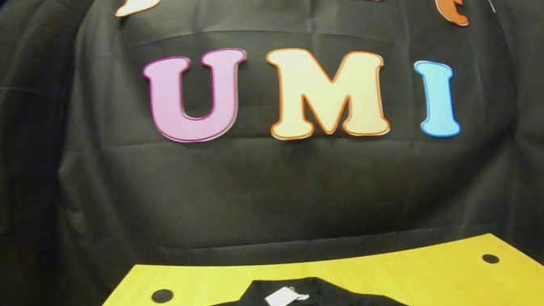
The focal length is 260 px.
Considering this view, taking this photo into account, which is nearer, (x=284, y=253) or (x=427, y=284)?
(x=427, y=284)

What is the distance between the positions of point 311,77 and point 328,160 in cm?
26.1

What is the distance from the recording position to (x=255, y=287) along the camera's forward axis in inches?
17.17

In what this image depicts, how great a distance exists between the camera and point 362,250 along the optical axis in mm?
726

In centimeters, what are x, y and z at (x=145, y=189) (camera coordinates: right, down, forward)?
(-38.4, 10.7, 69.7)

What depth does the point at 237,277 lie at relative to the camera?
50.1cm

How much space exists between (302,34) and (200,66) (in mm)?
297

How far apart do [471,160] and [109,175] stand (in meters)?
1.17

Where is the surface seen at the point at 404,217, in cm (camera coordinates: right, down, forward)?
(42.1, 21.9, 70.3)

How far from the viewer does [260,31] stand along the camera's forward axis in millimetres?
655

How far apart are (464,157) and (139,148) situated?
1003 millimetres

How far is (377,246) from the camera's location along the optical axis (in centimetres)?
72.6

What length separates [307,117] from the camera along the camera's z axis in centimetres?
66.8

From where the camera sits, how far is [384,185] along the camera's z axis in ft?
2.25

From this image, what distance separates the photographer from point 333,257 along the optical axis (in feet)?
2.38

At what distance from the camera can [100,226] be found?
0.70 metres

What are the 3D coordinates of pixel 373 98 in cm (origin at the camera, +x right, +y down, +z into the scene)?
(27.6, -18.4, 66.2)

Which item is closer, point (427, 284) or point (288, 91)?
point (427, 284)

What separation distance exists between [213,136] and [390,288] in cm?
59.9

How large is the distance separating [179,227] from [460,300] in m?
0.76

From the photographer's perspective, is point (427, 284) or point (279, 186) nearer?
point (427, 284)
